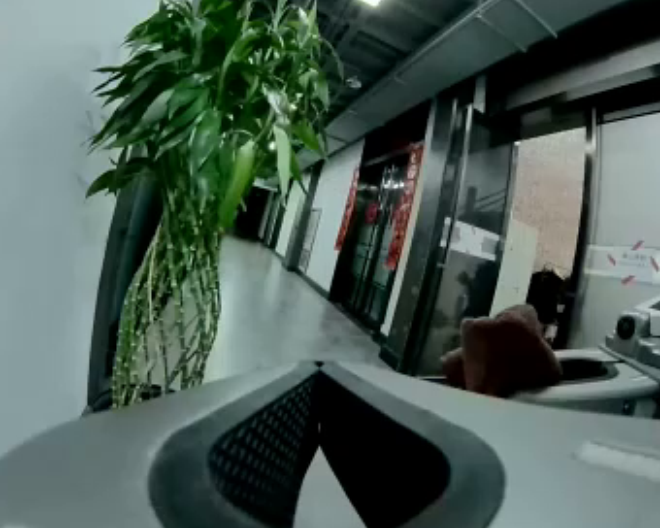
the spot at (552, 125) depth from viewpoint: 7.2 ft
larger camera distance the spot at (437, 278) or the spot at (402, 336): the spot at (402, 336)
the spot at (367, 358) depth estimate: 10.5 ft
